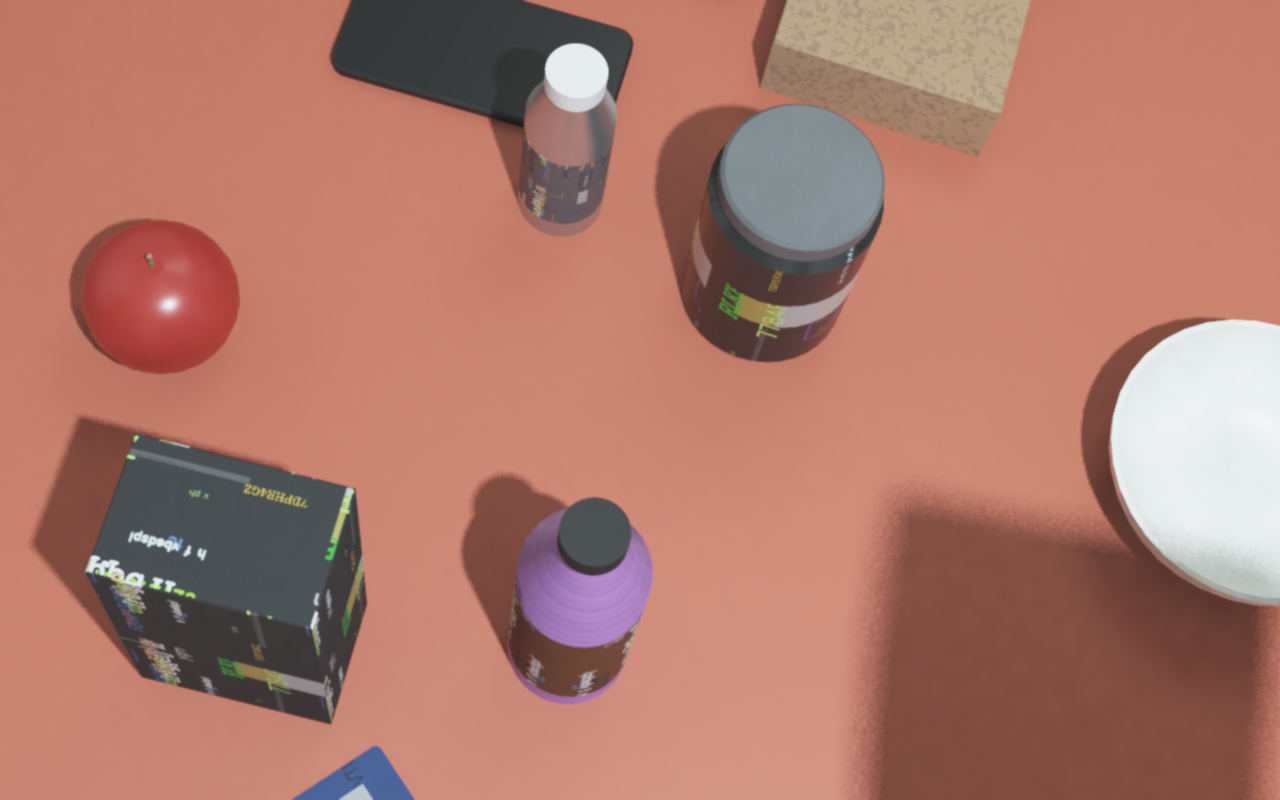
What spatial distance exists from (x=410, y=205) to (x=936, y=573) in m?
0.338

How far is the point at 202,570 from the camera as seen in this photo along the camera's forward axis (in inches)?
31.15

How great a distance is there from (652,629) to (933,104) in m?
0.326

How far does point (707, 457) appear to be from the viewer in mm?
1014

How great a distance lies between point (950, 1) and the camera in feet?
3.538

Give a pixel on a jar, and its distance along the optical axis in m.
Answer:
(782,232), 0.919 m

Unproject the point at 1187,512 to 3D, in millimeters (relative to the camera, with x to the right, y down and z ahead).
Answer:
(285, 59, 1025)

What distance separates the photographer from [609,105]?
969mm

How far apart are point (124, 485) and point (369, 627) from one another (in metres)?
0.195

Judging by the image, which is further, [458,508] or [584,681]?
[458,508]

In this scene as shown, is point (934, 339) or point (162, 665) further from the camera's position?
point (934, 339)

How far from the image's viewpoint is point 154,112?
1058 millimetres

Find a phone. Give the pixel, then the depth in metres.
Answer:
(468, 50), 1.083 metres

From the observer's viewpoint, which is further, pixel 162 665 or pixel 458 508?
pixel 458 508

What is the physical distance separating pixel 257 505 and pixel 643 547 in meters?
0.167

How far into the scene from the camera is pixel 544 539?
0.839 m

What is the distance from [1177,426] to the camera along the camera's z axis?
1.041 meters

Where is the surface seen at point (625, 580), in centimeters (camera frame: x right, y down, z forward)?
(-0.6, 7.6, 83.2)

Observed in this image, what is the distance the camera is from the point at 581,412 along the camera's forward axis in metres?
1.017
